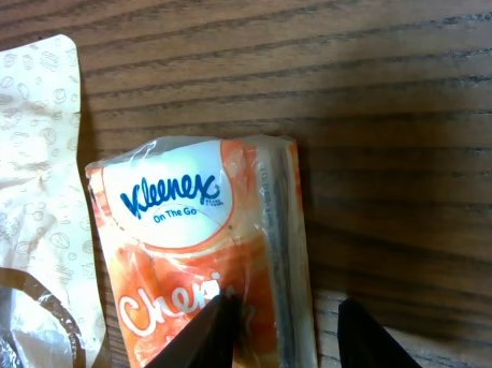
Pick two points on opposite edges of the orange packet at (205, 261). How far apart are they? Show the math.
Physical size ≈ 5.7 cm
Edge pixels: (109, 270), (306, 252)
Size in the image = √((306 - 109)² + (270 - 252)²) = 198 px
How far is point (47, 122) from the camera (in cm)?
11.3
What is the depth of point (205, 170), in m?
0.084
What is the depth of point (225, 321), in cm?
8.2
